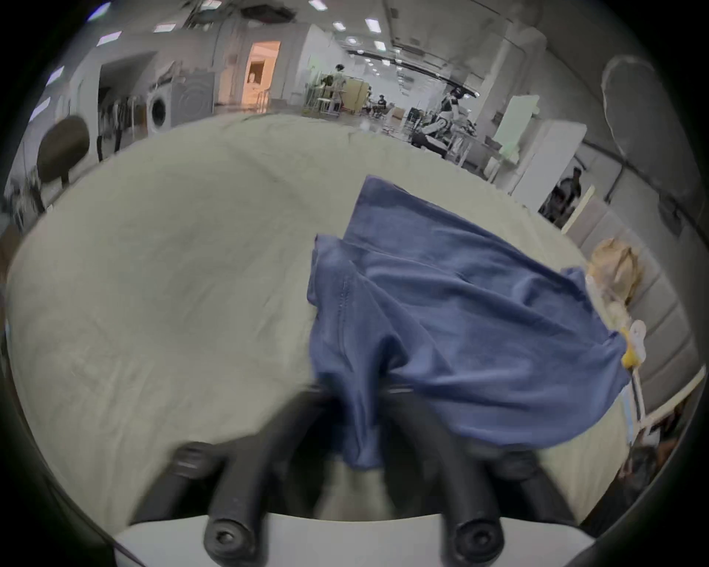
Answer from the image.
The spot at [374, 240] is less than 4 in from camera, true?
No.

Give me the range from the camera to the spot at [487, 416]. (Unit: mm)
Somewhere near 104 mm.

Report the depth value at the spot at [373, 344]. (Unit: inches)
Looks like 4.5 in.

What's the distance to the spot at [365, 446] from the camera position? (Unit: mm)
Roughly 79 mm from the viewpoint.

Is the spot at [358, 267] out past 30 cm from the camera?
No.

